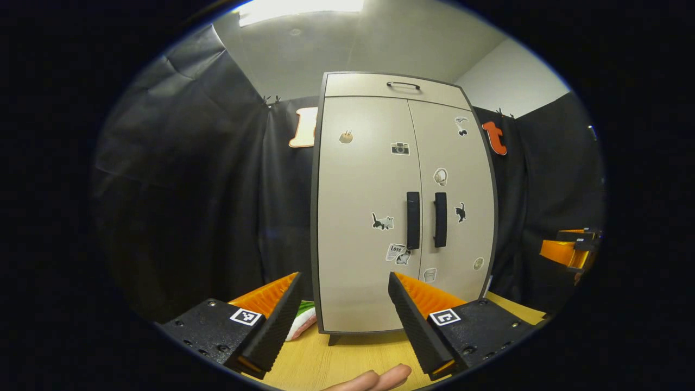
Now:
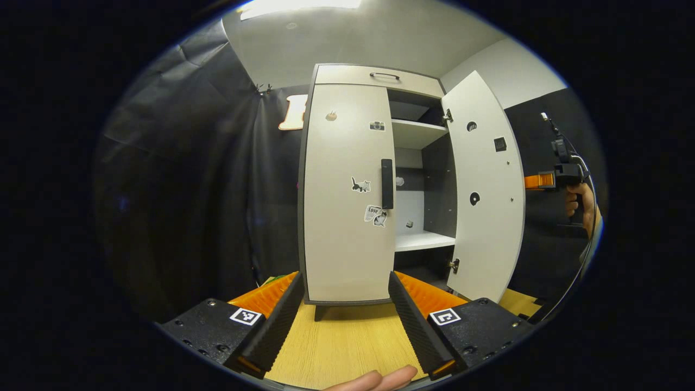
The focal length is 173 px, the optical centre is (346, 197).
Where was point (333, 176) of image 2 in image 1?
[350, 210]
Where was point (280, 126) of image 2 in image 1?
[291, 143]
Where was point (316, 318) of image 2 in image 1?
[330, 343]
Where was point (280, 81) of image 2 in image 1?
[289, 92]
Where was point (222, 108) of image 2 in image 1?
[225, 126]
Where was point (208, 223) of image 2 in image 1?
[216, 250]
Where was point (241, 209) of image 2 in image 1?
[252, 232]
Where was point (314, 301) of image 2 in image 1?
[328, 331]
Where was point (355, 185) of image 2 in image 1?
[376, 223]
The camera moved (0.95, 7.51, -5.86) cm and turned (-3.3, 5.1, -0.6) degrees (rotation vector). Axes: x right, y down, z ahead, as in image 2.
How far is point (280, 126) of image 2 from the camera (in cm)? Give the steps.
In image 1: (291, 143)
Lens distortion: too large to triangulate
Estimated depth ≈ 85.8 cm
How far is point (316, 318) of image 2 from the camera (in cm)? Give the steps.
In image 1: (330, 343)
Lens distortion: too large to triangulate
Estimated depth ≈ 47.2 cm
